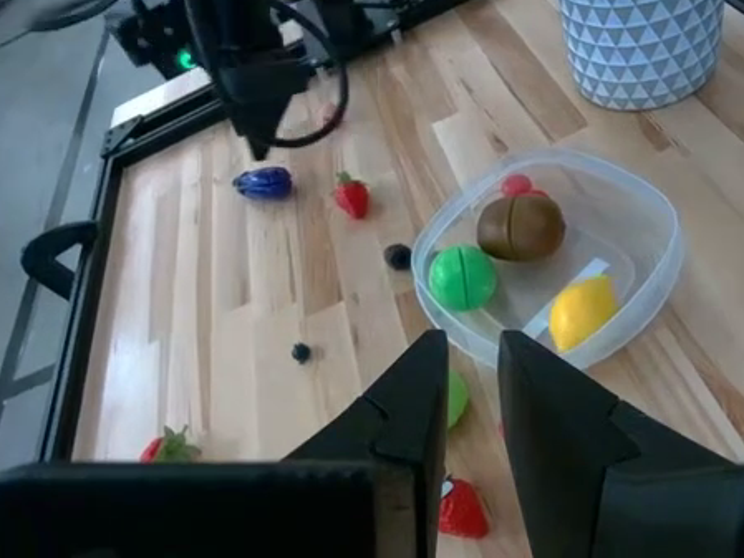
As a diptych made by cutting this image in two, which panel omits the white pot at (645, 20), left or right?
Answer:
left
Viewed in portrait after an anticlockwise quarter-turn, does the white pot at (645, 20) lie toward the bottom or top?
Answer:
top
